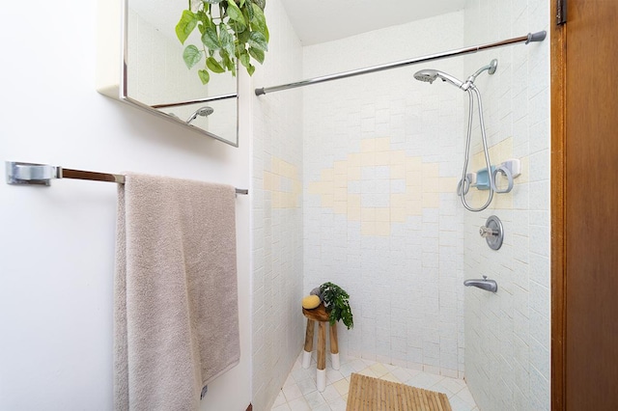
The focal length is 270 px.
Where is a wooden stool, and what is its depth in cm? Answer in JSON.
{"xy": [322, 343], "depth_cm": 154.2}
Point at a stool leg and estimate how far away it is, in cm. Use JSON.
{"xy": [322, 357], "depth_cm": 152.5}
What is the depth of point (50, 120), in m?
0.65
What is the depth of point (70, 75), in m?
0.68
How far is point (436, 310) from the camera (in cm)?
161.8
